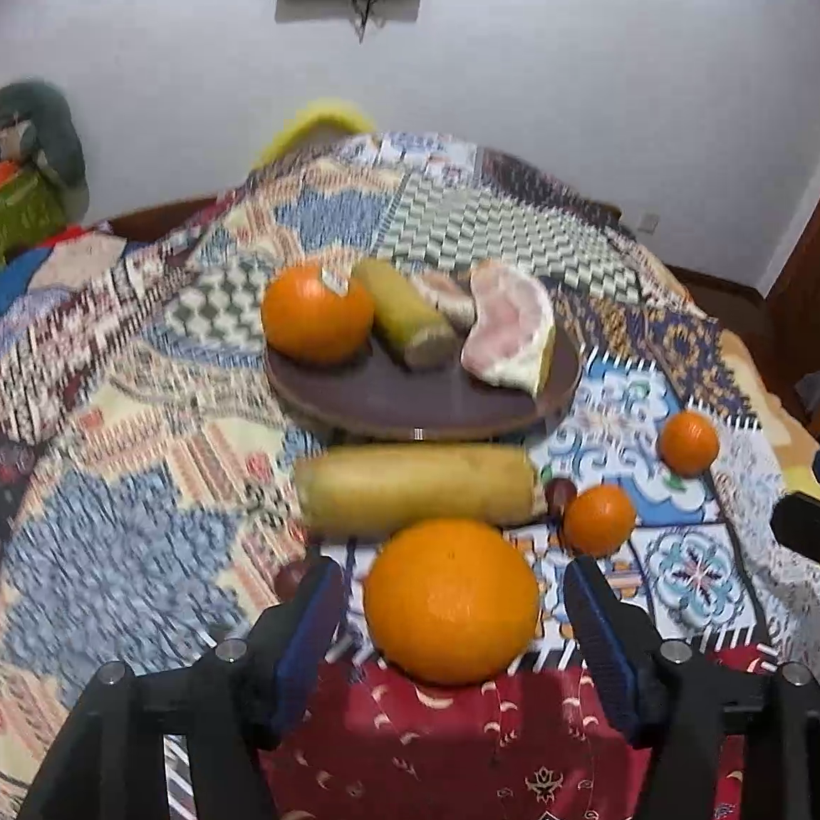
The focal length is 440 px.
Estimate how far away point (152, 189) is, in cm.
100.4
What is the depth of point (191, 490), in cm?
17.9
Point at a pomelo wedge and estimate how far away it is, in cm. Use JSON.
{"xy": [512, 336], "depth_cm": 24.7}
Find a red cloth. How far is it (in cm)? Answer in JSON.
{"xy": [455, 764], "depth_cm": 12.5}
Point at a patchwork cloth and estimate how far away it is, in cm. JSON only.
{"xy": [99, 436], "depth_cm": 17.4}
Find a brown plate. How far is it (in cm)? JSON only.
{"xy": [384, 404], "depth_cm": 22.8}
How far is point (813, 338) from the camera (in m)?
1.427
